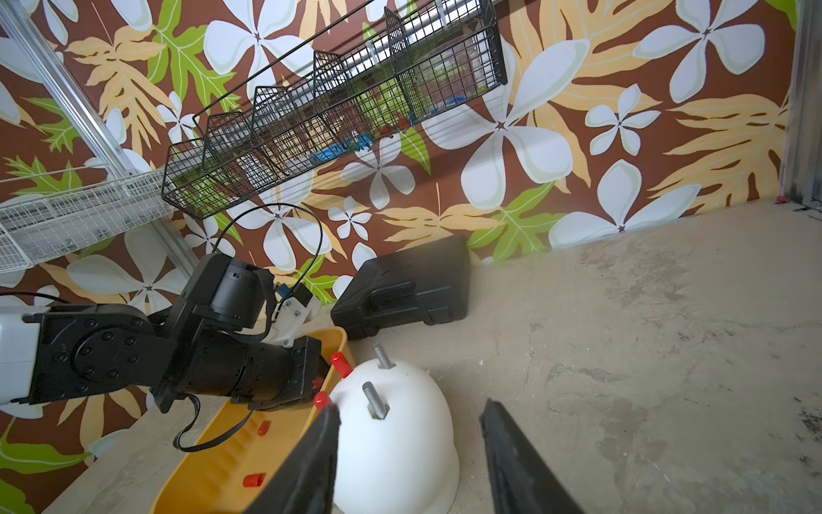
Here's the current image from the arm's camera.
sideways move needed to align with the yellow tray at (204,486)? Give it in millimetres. 235 left
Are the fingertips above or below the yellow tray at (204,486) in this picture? above
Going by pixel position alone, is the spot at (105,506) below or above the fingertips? below
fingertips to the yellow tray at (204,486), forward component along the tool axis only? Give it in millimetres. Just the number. 119
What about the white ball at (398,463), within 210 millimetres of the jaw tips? yes
